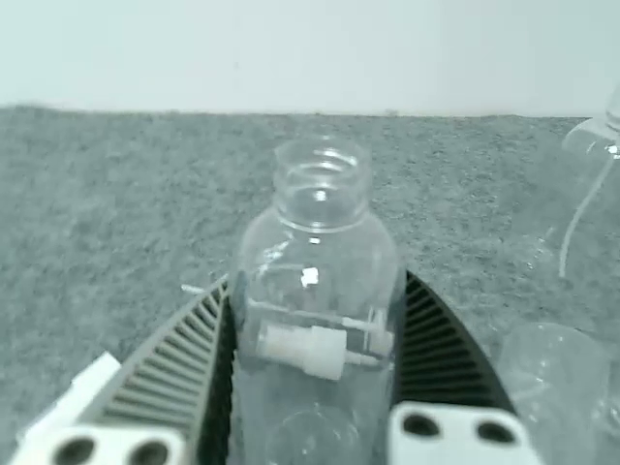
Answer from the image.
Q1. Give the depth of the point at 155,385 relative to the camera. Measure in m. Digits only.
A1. 0.086

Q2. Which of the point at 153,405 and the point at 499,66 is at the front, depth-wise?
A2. point at 153,405

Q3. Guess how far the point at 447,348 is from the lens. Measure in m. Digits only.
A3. 0.098

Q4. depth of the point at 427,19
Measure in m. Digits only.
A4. 0.313

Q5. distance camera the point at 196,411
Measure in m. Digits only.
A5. 0.080

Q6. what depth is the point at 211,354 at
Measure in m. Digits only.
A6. 0.096

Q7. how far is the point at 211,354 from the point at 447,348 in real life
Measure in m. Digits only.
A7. 0.052

